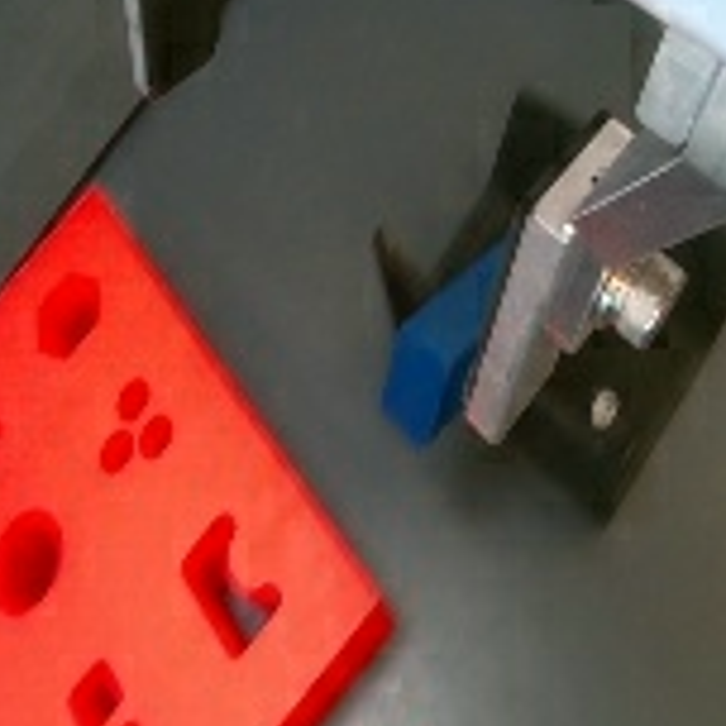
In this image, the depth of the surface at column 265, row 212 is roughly 16.8 inches.
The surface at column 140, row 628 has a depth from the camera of 12.4 inches.
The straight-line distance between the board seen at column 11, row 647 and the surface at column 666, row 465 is 11.8 inches.
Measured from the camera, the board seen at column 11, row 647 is 12.7 inches away.
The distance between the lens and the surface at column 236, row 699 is 11.8 inches.
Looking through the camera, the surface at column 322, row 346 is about 15.6 inches away.
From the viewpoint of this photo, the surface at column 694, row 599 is 13.0 inches away.
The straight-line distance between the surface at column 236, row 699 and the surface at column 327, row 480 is 3.9 inches.
